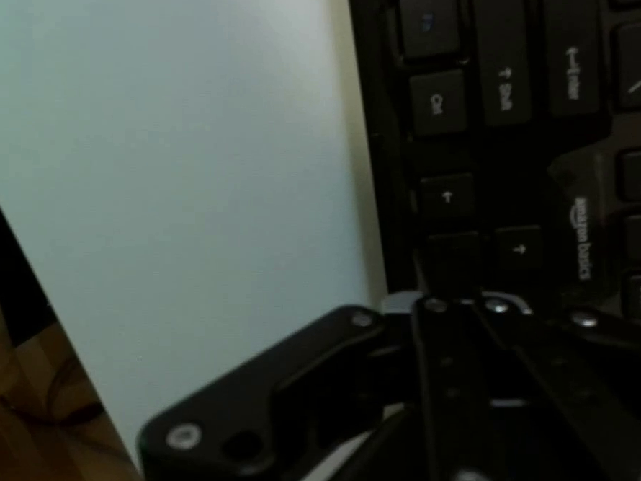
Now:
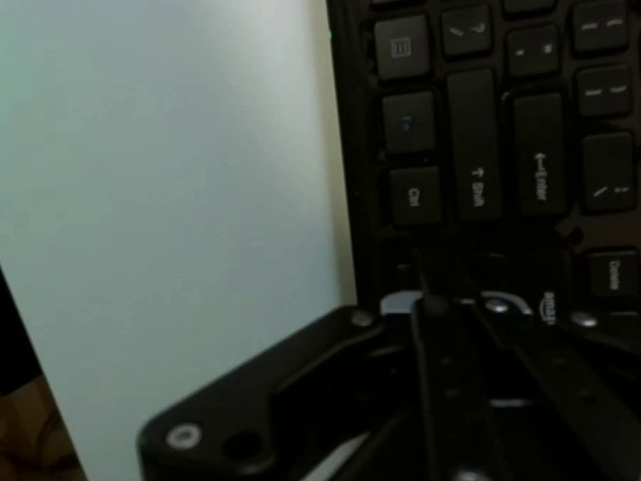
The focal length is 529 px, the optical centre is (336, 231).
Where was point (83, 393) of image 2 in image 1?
[98, 331]
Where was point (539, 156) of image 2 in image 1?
[571, 50]
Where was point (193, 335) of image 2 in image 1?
[207, 267]
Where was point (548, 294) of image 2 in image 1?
[579, 200]
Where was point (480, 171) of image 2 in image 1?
[508, 72]
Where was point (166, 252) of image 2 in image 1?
[173, 181]
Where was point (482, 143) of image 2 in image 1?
[509, 41]
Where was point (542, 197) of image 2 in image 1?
[574, 96]
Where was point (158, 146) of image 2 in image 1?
[156, 67]
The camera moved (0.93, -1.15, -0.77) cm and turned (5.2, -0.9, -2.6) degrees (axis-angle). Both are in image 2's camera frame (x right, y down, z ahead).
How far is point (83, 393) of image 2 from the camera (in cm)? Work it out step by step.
In image 1: (98, 331)
Lens distortion: small
With the camera's turn undone = (98, 331) rotated by (-5.2, 0.9, 2.6) degrees = (98, 370)
Disparity in y = 370 − 393 = -23 px
Pixels from centre = 370 − 231 = 139 px
Depth = (focal length × move down − pixels from centre × move ahead) / disparity = (529 × (-1.15) − 139 × (-0.77)) / (-23) = (-608.35 − (-107.03)) / (-23) = -501.32 / (-23) = 21.8 cm
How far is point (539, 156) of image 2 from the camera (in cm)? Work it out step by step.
In image 1: (571, 50)
Lens distortion: small
With the camera's turn undone = (571, 50) rotated by (-5.2, 0.9, 2.6) degrees = (582, 112)
Disparity in y = 112 − 156 = -44 px
Pixels from centre = 112 − 231 = -119 px
Depth = (focal length × move down − pixels from centre × move ahead) / disparity = (529 × (-1.15) − (-119) × (-0.77)) / (-44) = (-608.35 − 91.63) / (-44) = -699.98 / (-44) = 15.9 cm
